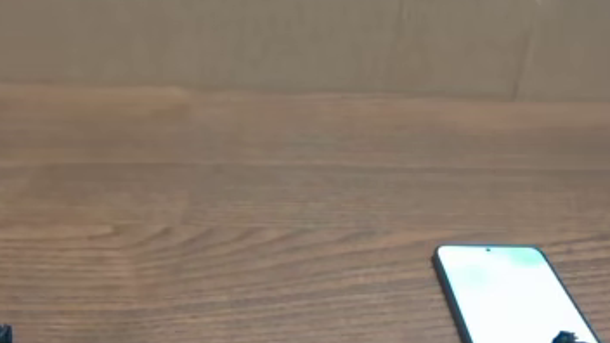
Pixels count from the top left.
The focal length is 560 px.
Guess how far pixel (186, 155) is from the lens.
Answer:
approximately 48 cm
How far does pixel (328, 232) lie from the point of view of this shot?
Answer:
approximately 40 cm
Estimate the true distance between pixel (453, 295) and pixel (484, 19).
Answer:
approximately 35 cm
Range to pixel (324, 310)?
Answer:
approximately 34 cm
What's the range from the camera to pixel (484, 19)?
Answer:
approximately 59 cm
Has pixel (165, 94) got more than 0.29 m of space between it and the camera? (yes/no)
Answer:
yes
